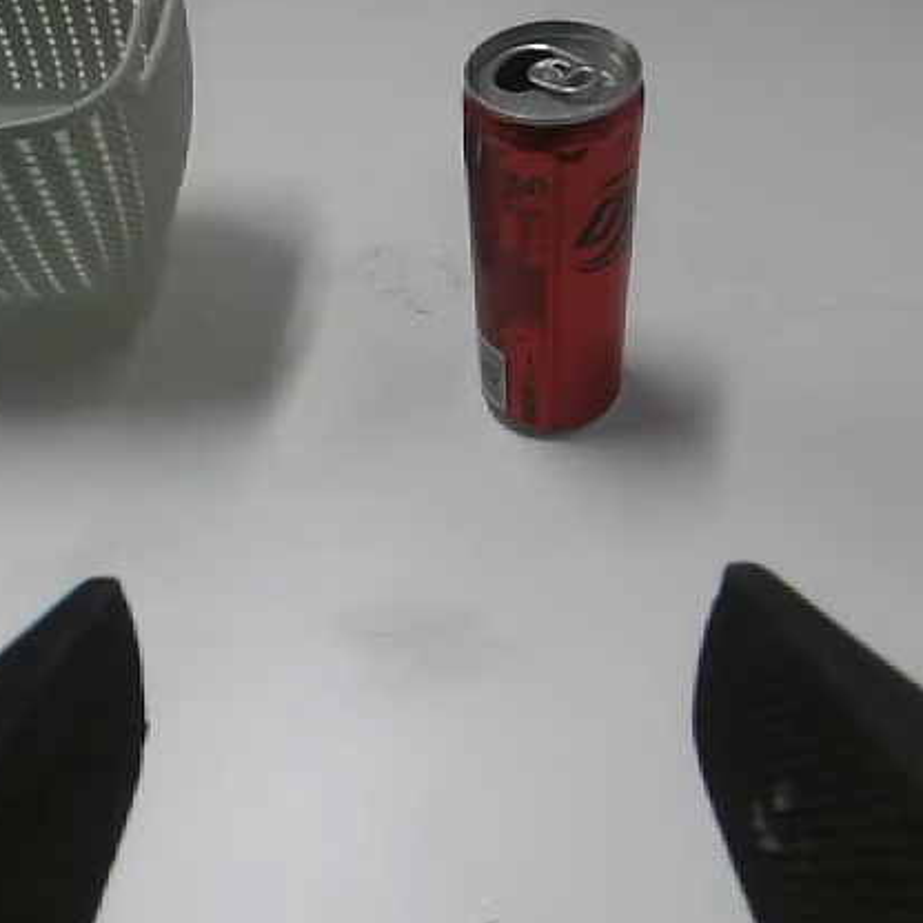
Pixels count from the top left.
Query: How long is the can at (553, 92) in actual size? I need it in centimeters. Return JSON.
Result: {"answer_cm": 14.1}
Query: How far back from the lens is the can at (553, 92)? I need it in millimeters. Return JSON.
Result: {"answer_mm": 307}
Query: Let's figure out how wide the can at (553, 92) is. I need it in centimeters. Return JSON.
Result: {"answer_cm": 4.9}
